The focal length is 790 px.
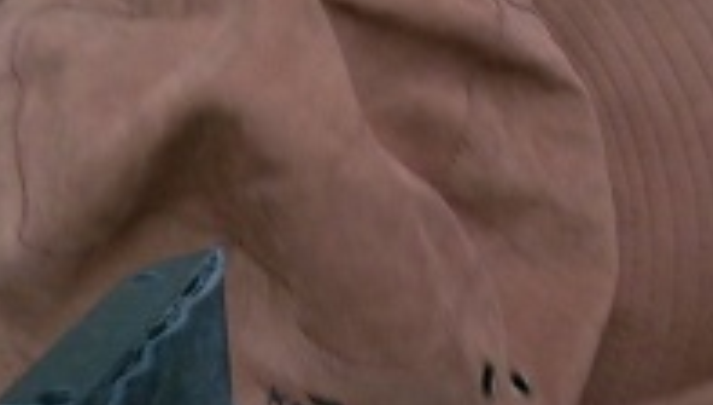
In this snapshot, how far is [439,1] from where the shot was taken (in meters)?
0.188

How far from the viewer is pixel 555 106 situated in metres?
0.209

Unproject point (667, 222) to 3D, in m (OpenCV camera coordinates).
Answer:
(0.100, 0.006, 0.244)

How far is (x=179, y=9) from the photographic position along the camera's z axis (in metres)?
0.188

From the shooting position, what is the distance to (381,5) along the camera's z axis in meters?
0.187

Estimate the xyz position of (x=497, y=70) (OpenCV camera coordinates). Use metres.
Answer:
(0.037, -0.034, 0.201)

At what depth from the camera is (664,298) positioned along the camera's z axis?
0.780ft

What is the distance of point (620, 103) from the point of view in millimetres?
256

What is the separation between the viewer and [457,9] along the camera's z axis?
18.9 centimetres

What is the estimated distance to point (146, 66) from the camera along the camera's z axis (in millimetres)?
185

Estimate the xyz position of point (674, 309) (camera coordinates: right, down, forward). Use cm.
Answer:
(10.0, 3.3, 23.5)

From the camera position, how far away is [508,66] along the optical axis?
0.658 ft

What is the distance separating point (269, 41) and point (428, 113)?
0.152ft
